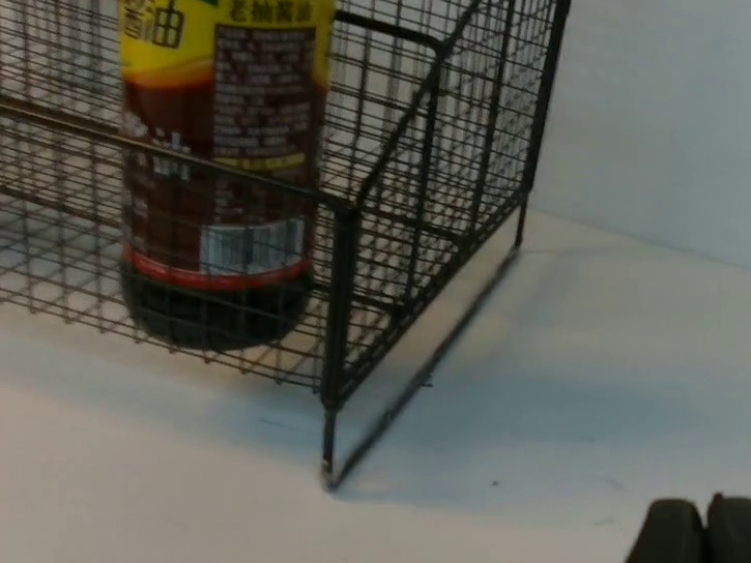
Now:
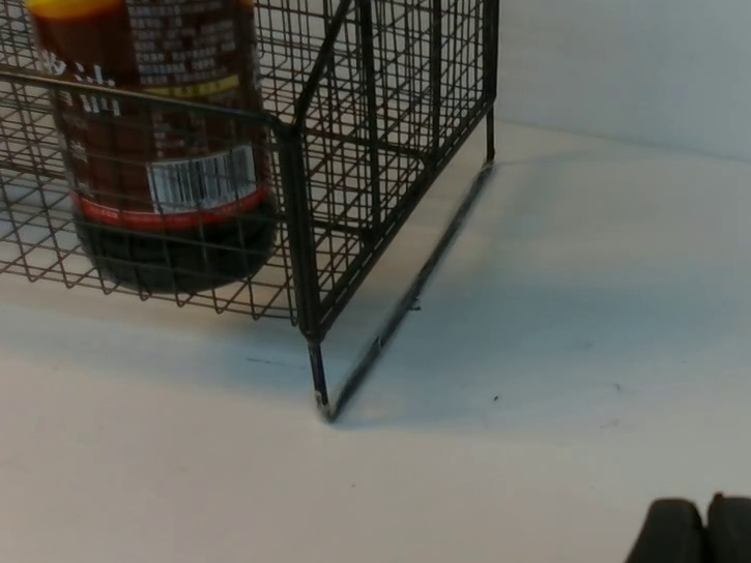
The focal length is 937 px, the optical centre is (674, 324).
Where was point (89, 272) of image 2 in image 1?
[124, 320]
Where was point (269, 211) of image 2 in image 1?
[308, 281]
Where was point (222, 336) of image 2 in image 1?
[240, 396]
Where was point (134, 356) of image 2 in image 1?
[154, 405]
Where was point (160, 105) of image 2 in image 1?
[227, 174]
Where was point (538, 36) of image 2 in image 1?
[576, 136]
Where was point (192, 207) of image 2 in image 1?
[237, 271]
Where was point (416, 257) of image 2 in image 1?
[437, 335]
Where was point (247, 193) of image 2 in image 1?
[291, 262]
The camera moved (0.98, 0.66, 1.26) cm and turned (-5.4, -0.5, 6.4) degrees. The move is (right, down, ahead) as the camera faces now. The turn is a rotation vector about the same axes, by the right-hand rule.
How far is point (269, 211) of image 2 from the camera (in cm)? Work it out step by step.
Match in image 1: (308, 281)
Lens distortion: small
With the camera's turn undone = (308, 281) rotated by (5.4, 0.5, -6.4) degrees = (308, 233)
Disparity in x = 308 - 269 = 39 px
Pixels from centre = 308 - 674 = -366 px
Depth = (focal length * move right - pixels from centre * move ahead) / disparity = (937 * 0.98 - (-366) * 1.26) / 39 = (918.26 - (-461.16)) / 39 = 1379.42 / 39 = 35.4 cm
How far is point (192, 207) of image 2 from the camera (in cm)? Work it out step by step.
Match in image 1: (237, 271)
Lens distortion: small
With the camera's turn undone = (237, 271) rotated by (5.4, 0.5, -6.4) degrees = (236, 231)
Disparity in x = 236 - 192 = 44 px
Pixels from centre = 236 - 674 = -438 px
Depth = (focal length * move right - pixels from centre * move ahead) / disparity = (937 * 0.98 - (-438) * 1.26) / 44 = (918.26 - (-551.88)) / 44 = 1470.14 / 44 = 33.4 cm
